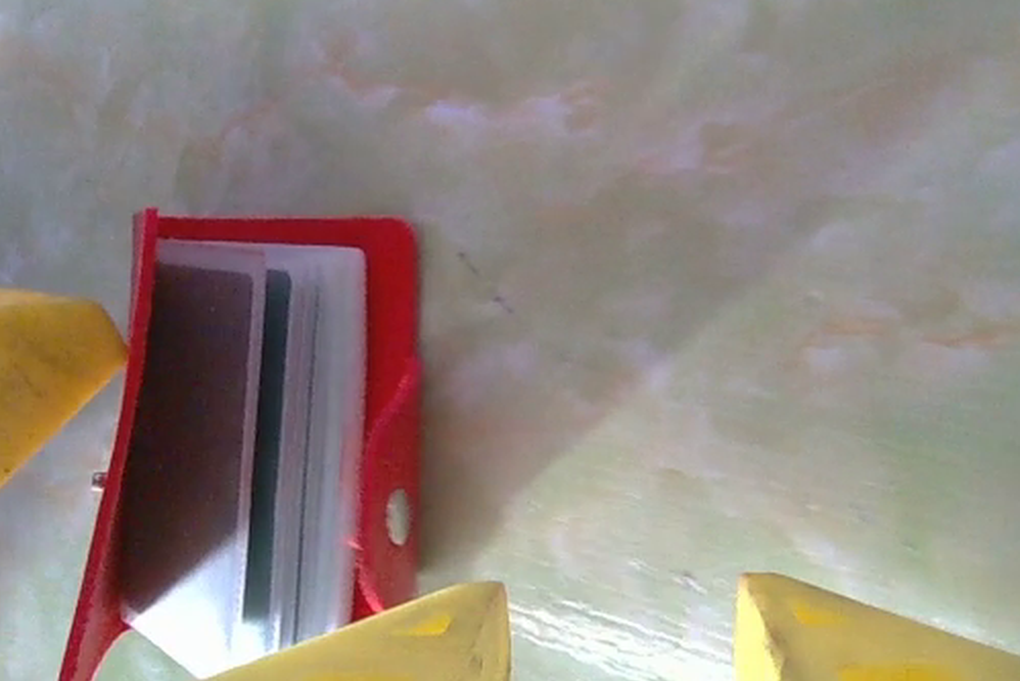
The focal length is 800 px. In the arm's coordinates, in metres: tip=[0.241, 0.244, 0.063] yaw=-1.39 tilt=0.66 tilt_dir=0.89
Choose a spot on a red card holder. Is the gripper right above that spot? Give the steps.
Red card holder: at (385, 545)
Where the gripper would land: (757, 524)
Gap right in the image: about -0.075 m
Gap up in the image: about -0.008 m
Image right, in the arm's axes = (cos(yaw), sin(yaw)) = (cos(-1.39), sin(-1.39)) = (0.180, -0.984)
Image up, in the arm's axes = (-sin(yaw), cos(yaw)) = (0.984, 0.180)
Move = gap right * image right + gap up * image up = -0.075 * (0.180, -0.984) + (-0.008) * (0.984, 0.180) = (-0.021, 0.072) m
New position = tip + move = (0.241, 0.244) + (-0.021, 0.072) = (0.220, 0.316) m
Distance to move = sqrt((-0.021)^2 + 0.072^2) = 0.075 m
Lined up (within 0.02 m)? 0.075 >= 0.02, so no
